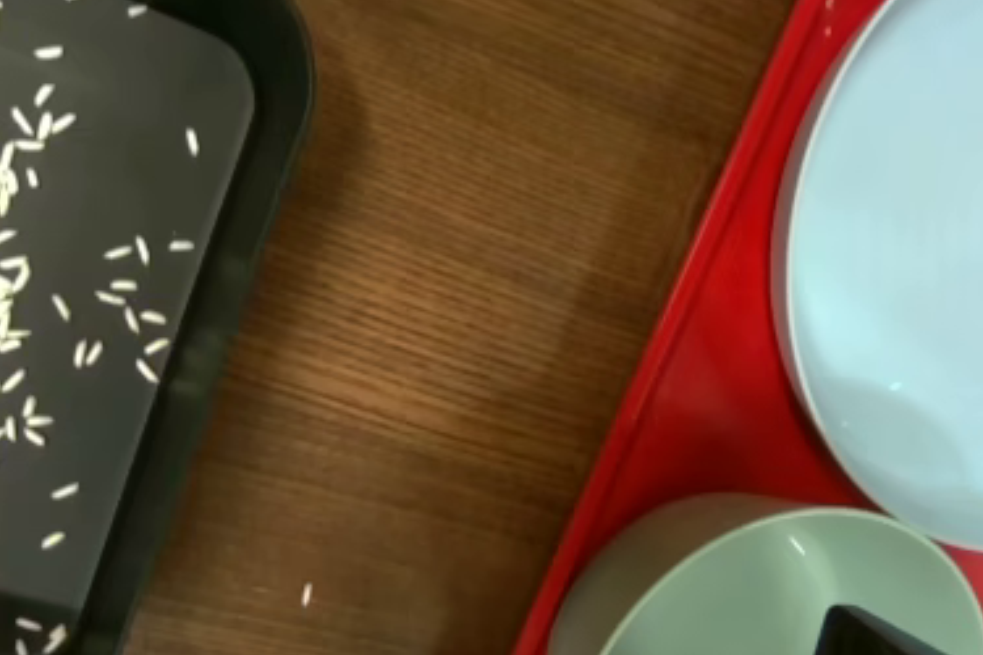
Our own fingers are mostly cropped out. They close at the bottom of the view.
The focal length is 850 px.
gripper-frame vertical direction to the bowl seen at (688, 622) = down
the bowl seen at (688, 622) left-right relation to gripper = right
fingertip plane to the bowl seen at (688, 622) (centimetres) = 11.9
